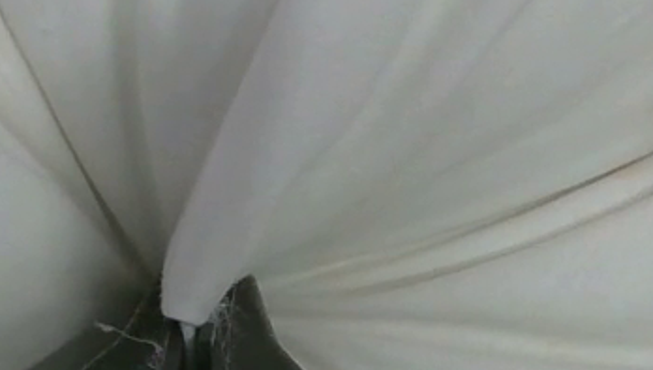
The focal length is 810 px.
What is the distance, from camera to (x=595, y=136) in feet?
0.48

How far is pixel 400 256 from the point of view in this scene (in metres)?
0.14

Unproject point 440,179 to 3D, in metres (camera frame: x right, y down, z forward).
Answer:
(0.019, -0.001, 0.138)

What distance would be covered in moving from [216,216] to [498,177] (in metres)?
0.05

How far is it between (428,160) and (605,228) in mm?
36

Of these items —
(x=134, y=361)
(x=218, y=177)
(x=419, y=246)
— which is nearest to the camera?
(x=134, y=361)

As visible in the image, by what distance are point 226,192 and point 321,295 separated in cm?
2.8

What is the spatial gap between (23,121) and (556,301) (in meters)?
0.10

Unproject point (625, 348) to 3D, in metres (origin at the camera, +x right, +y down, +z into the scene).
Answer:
(0.052, 0.029, 0.149)

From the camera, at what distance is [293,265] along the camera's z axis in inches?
5.29

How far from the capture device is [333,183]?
0.13 m

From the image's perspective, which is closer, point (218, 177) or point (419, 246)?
point (218, 177)

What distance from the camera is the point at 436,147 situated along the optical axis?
0.14m

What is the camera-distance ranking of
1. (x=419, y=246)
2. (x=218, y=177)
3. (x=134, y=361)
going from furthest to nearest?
1. (x=419, y=246)
2. (x=218, y=177)
3. (x=134, y=361)

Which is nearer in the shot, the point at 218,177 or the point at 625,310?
the point at 218,177

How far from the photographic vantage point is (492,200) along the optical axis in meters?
0.14

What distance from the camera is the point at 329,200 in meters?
0.13

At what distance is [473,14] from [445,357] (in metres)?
0.06

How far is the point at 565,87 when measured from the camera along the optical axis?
0.14m

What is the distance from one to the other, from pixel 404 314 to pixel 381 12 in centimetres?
5.2

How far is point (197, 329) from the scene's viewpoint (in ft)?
0.37

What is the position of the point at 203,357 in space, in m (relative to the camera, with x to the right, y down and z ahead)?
(-0.016, 0.022, 0.102)
